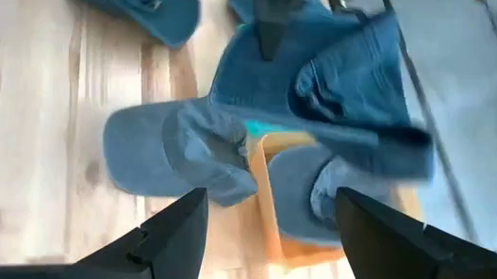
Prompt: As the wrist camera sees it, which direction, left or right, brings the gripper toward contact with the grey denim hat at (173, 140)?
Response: Left.

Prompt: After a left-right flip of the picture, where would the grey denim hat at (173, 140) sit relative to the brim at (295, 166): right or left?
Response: Right.

